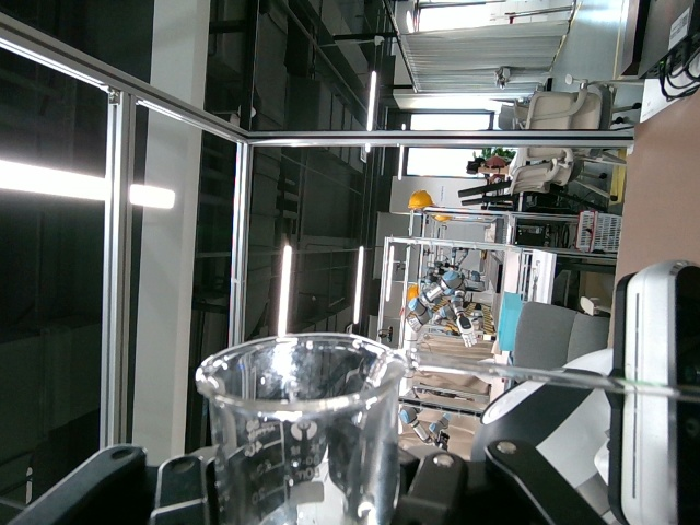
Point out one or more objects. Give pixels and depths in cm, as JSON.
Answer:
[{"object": "cup", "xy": [301, 432], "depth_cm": 9.2}]

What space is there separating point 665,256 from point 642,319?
34.09 inches

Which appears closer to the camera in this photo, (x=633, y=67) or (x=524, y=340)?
(x=633, y=67)

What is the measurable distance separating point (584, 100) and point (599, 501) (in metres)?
2.890

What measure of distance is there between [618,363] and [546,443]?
0.080 m

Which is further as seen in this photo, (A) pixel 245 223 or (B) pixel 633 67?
(A) pixel 245 223

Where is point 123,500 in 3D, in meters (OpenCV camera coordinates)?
(-0.051, 0.053, 0.094)

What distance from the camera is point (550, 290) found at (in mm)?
2207

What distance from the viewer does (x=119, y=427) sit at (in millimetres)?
945

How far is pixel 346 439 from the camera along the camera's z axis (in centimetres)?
9.4

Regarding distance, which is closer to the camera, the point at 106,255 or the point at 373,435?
the point at 373,435

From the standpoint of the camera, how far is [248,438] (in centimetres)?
9.3

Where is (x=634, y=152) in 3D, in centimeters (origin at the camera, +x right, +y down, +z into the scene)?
(73.0, -28.9, 108.3)

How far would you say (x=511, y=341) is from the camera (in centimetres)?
248.6

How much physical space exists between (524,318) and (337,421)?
7.312 ft

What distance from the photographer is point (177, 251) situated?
2.525 m

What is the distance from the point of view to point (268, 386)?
0.413ft

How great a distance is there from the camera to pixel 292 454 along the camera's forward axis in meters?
0.092
